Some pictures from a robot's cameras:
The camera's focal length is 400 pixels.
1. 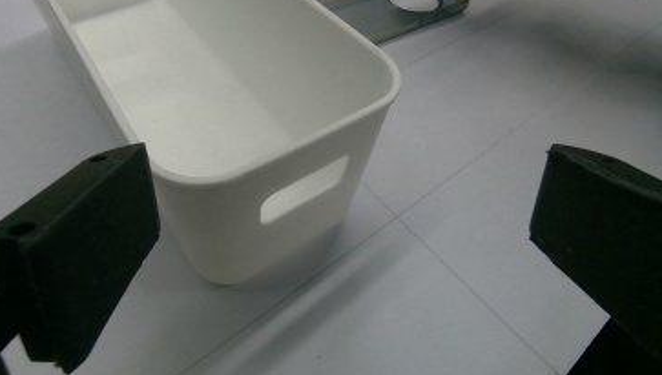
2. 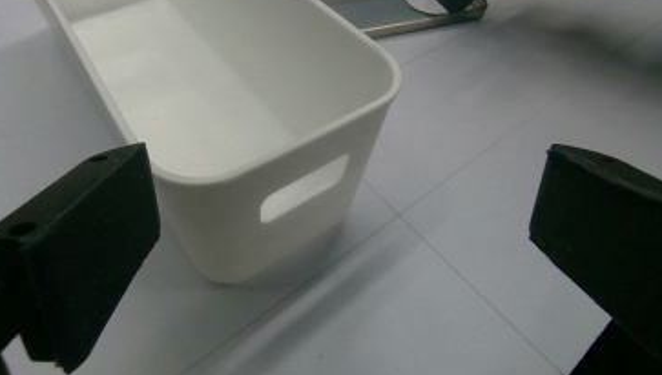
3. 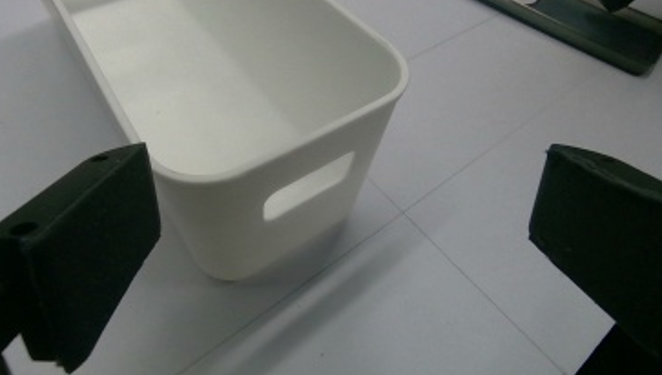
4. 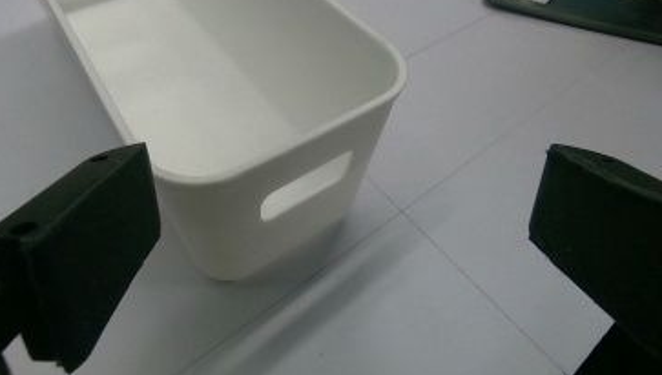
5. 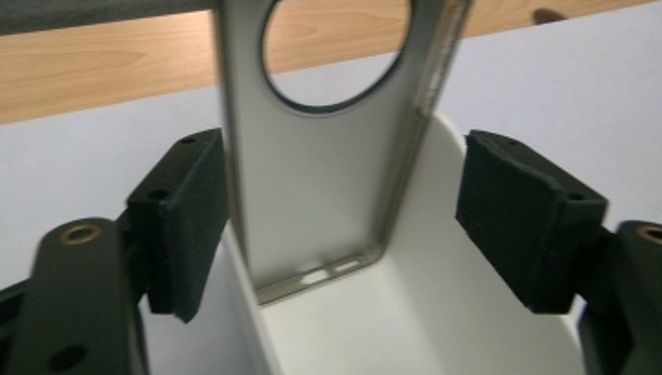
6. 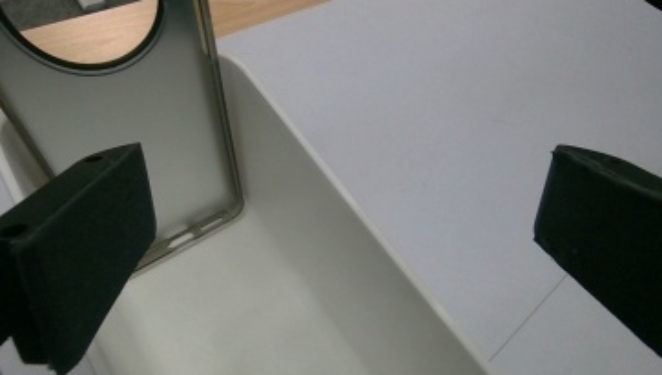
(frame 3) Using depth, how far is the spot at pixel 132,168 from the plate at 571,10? Taking depth into account, the spot at pixel 132,168 and the plate at 571,10 are 407 mm apart.
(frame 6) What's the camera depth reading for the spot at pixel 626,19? Looking through the camera, the spot at pixel 626,19 is about 466 mm away.
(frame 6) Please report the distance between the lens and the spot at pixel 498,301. The depth of the spot at pixel 498,301 is 240 mm.
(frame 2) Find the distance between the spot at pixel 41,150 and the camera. Along the camera's viewing axis, the spot at pixel 41,150 is 225 mm out.
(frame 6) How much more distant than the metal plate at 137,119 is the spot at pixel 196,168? The distance from the camera to the spot at pixel 196,168 exceeds that to the metal plate at 137,119 by 34 mm.
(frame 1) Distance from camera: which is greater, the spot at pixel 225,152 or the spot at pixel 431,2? Depth comparison of the spot at pixel 225,152 and the spot at pixel 431,2: the farther is the spot at pixel 431,2.
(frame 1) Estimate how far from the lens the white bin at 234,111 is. The camera sees the white bin at 234,111 at a depth of 256 mm.
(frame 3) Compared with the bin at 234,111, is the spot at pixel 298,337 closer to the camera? yes
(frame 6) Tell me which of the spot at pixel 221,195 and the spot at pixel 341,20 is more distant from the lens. Of the spot at pixel 221,195 and the spot at pixel 341,20, the one with the larger depth is the spot at pixel 341,20.
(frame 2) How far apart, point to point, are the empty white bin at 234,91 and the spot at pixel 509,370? The vector from the empty white bin at 234,91 to the spot at pixel 509,370 has a length of 224 mm.
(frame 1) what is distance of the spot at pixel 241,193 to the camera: The distance between the lens and the spot at pixel 241,193 is 123 mm.
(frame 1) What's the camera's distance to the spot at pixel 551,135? The camera depth at the spot at pixel 551,135 is 279 mm.
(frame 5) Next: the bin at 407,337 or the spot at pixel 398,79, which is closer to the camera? Between the bin at 407,337 and the spot at pixel 398,79, the lens is nearest to the spot at pixel 398,79.
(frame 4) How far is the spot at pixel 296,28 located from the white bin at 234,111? The distance from the spot at pixel 296,28 to the white bin at 234,111 is 79 mm.
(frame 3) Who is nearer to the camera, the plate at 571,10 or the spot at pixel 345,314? Measured from the camera, the closer of the plate at 571,10 and the spot at pixel 345,314 is the spot at pixel 345,314.
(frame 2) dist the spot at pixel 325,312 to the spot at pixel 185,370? The distance of the spot at pixel 325,312 from the spot at pixel 185,370 is about 66 mm.
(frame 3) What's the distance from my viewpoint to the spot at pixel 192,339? The z-distance from the camera to the spot at pixel 192,339 is 171 mm.
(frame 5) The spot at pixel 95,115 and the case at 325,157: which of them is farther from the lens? Comparing how far the spot at pixel 95,115 and the case at 325,157 are from the camera, the farther is the spot at pixel 95,115.
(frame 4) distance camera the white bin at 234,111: The white bin at 234,111 appears at a camera distance of 246 mm.
